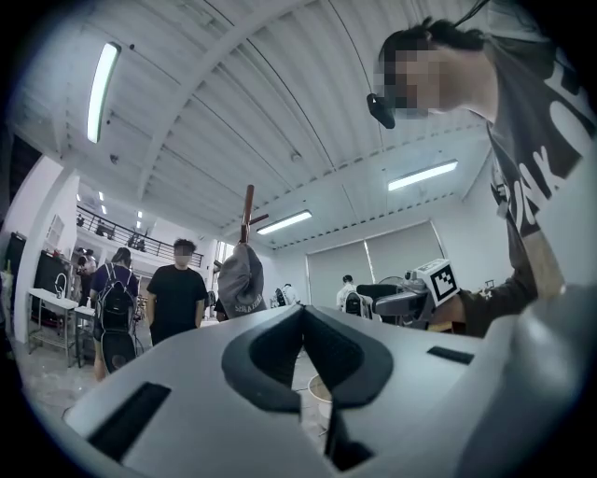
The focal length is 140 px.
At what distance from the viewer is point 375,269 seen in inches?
126.79

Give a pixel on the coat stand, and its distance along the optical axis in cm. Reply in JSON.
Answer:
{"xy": [249, 196], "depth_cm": 60.2}

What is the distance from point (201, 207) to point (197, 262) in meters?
5.441

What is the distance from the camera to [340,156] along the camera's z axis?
1725 millimetres

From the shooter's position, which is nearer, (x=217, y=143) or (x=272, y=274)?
(x=217, y=143)

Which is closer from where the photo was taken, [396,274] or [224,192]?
[224,192]

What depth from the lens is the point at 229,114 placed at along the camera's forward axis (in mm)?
1099

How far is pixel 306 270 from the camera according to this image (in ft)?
13.221

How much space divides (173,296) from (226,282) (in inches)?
50.54

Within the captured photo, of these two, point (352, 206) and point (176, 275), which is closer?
point (176, 275)

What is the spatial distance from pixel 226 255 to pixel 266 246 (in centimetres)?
270.8

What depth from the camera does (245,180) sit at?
199.4cm

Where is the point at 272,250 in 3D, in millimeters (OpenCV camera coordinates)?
(-887, 426, 4523)

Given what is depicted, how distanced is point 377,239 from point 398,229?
59.5cm

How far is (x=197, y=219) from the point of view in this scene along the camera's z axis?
2693mm

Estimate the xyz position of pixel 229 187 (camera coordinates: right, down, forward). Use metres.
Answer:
(-1.131, -0.815, 2.066)

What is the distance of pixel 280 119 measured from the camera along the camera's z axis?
1242 millimetres

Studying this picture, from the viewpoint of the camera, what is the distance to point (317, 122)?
1.298 meters
